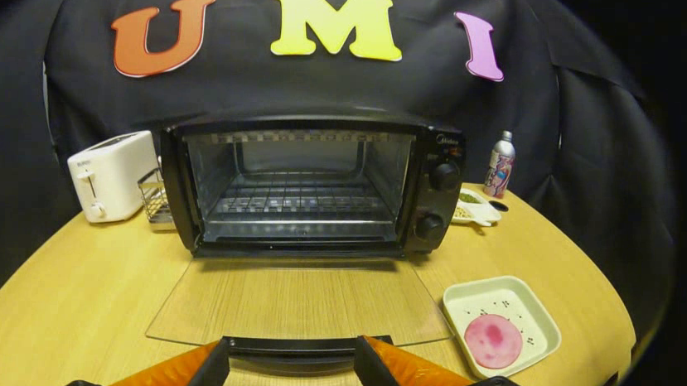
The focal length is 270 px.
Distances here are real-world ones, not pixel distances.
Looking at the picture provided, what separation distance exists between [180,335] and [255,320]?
0.077 meters

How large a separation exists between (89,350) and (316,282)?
10.66 inches

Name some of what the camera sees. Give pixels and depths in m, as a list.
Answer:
- ham tray [500,325]: 0.219 m

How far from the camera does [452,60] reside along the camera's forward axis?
1.992 feet

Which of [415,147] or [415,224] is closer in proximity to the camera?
[415,147]

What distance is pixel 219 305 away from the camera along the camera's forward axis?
0.729 ft

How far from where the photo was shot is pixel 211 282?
0.250 metres

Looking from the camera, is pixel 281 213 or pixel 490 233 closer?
pixel 281 213

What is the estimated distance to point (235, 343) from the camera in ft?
0.523

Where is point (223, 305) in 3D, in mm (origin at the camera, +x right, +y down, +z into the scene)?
(-119, 127, 223)

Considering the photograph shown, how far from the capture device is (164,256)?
0.915 feet

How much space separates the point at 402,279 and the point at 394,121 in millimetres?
196

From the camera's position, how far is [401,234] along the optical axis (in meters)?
0.305

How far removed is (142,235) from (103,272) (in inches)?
3.86

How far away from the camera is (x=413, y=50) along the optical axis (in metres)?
0.587

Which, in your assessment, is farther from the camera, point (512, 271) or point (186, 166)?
point (512, 271)

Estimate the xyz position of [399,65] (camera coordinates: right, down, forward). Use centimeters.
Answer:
(15.6, -37.1, 59.1)

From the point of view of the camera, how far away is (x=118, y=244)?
0.931 ft
